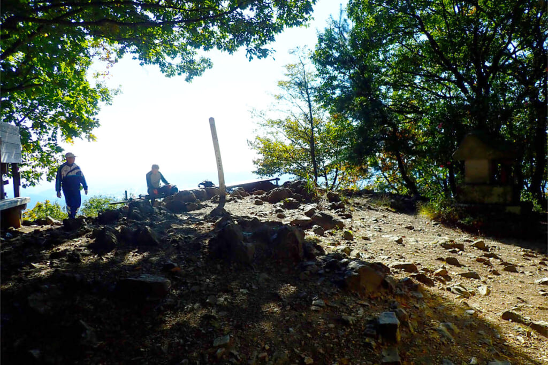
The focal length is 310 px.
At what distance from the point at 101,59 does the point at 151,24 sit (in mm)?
6484

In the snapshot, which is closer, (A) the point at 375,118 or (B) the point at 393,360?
(B) the point at 393,360

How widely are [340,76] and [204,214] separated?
8.01m

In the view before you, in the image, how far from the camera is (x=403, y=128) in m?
11.6

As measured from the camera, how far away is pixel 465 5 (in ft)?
30.2

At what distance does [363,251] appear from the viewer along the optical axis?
4391 millimetres

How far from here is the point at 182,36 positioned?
759cm

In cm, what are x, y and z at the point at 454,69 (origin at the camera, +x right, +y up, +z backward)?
(552, 347, -948)

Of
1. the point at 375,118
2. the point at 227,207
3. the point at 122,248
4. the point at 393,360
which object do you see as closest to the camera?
the point at 393,360

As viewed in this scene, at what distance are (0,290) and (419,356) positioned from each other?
3.43m

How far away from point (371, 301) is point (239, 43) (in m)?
5.20

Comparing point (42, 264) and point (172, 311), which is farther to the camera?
point (42, 264)

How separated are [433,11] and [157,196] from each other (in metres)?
10.1

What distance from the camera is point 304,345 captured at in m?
2.35

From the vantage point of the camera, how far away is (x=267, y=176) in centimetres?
1950

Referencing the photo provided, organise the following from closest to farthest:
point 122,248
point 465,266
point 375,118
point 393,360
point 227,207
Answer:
1. point 393,360
2. point 122,248
3. point 465,266
4. point 227,207
5. point 375,118

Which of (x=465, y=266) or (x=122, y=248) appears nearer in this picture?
(x=122, y=248)

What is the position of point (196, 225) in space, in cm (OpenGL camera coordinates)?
(-121, -68, -484)

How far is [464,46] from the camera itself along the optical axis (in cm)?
936

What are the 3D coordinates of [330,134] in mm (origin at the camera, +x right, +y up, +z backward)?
(3051, 2574, -16781)

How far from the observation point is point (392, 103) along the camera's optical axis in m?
11.0

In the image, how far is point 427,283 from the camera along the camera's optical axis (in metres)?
3.61

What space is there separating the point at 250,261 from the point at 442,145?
7.43 m
